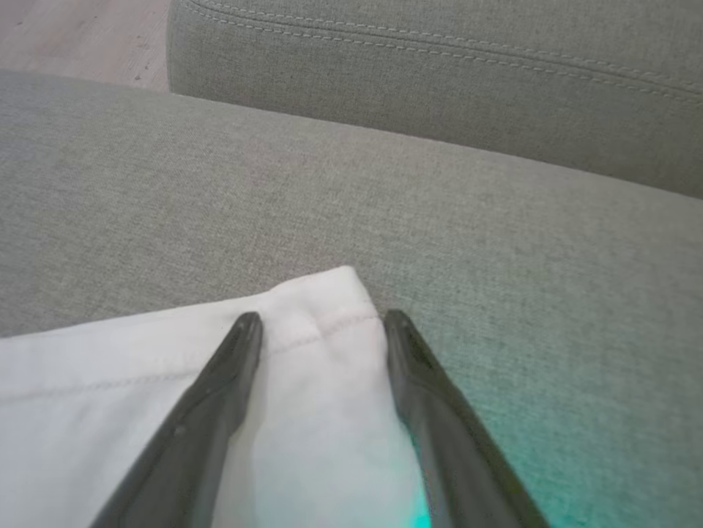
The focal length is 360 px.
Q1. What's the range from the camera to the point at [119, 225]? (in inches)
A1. 4.4 in.

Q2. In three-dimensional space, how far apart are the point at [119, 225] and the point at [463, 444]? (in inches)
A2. 4.6 in.

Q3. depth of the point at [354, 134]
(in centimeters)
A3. 14.5 cm.

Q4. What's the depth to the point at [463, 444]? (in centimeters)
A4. 6.6 cm.

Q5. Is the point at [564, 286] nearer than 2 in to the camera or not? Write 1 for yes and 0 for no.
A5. 0

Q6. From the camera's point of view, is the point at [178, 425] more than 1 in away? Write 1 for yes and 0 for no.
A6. 1

